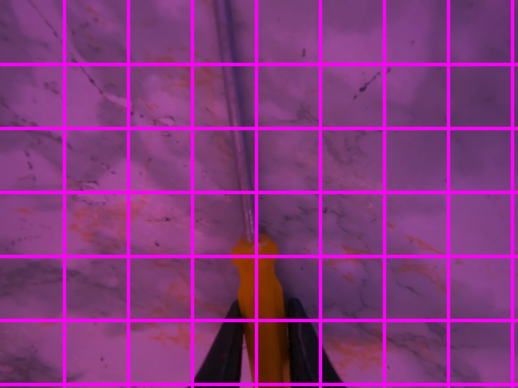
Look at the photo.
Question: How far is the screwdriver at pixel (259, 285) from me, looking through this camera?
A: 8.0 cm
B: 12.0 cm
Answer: A: 8.0 cm

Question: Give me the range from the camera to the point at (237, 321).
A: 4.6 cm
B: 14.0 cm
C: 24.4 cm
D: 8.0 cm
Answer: D: 8.0 cm

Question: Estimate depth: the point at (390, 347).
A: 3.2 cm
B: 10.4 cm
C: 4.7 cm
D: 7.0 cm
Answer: B: 10.4 cm

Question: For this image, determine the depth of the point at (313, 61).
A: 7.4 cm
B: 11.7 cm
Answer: A: 7.4 cm

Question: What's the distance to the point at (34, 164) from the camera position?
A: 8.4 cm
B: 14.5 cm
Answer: A: 8.4 cm

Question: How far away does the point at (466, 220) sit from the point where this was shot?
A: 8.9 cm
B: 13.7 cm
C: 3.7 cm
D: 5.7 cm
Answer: A: 8.9 cm

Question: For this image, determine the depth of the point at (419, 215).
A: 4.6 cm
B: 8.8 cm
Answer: B: 8.8 cm

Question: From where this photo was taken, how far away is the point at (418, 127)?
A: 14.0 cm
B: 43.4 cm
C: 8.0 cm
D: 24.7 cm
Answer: C: 8.0 cm

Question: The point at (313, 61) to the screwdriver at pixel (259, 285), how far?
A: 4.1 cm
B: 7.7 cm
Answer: B: 7.7 cm

